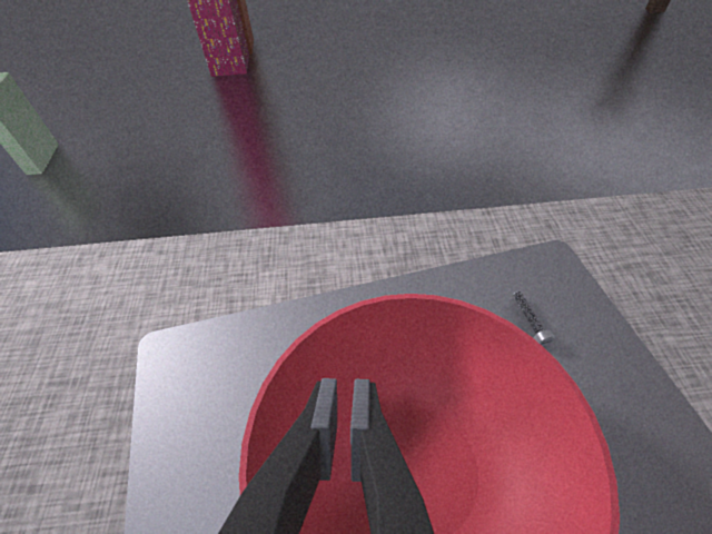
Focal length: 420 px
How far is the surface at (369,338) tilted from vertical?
around 34°
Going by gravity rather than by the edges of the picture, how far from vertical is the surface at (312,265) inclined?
around 90°
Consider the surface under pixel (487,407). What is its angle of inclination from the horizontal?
around 39°
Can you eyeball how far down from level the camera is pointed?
around 52°
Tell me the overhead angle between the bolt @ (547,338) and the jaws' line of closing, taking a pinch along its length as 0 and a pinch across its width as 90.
around 74°
